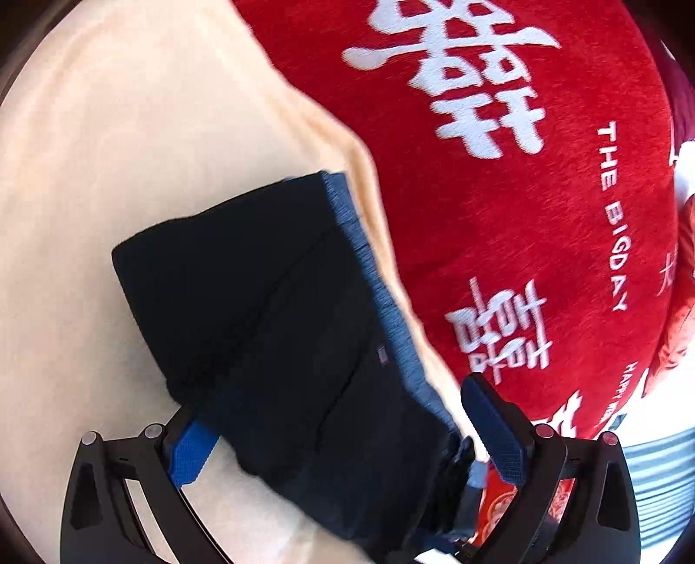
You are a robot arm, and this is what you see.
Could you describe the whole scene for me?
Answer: A dark folded piece of cloth, possibly a garment, lies on a pale cream surface between the two black fingers of a gripper. Beside it is red plush fabric decorated with white Chinese-style characters and English words. Some more red fabric and a striped bluish-grey material show at the right side.
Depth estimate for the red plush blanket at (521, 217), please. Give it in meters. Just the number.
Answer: 0.251
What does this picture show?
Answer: It shows a gripper's view of a dark folded cloth resting on a cream surface next to red fabric with white writing.
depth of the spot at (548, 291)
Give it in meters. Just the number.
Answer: 0.298
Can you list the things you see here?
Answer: I see a folded dark cloth with a blue edge, a pale cream surface, red plush fabric with white characters and lettering, some striped bluish-grey material, and a gripper's two fingers.
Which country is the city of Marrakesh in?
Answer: Marrakesh is in Morocco.
